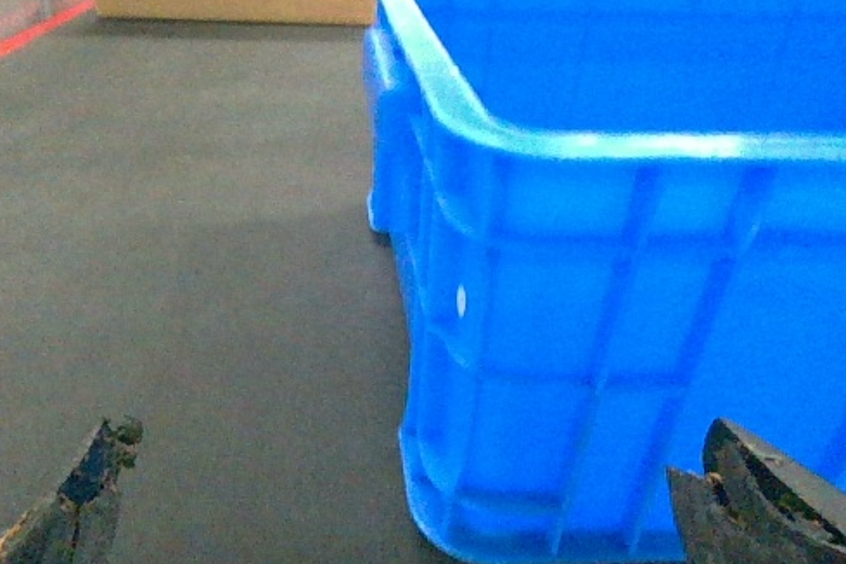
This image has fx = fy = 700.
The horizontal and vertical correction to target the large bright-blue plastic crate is 2.4 inches right and 0.0 inches up.
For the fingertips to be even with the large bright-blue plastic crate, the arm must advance 3.5 inches.
